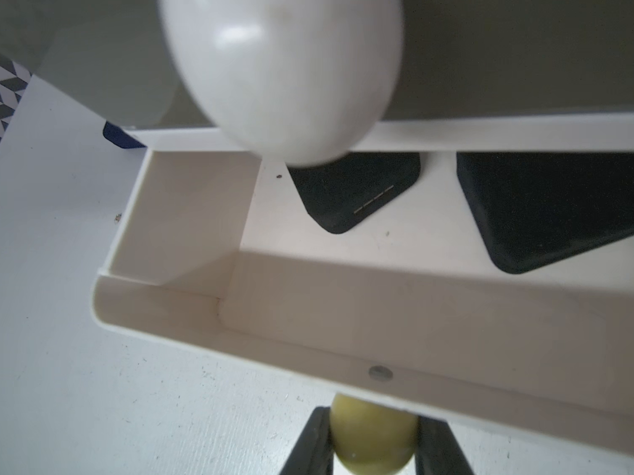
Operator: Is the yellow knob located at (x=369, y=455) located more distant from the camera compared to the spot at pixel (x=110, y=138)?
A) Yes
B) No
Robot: B
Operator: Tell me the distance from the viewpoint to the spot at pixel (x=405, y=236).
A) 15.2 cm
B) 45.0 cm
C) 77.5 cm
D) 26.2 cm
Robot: A
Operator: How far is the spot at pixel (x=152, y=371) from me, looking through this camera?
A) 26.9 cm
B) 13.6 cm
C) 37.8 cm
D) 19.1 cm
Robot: A
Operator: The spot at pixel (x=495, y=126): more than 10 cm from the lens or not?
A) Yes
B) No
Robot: B
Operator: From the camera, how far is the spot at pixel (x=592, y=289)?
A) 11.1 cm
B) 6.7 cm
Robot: A
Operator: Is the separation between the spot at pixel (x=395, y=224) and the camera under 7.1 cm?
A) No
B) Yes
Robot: A
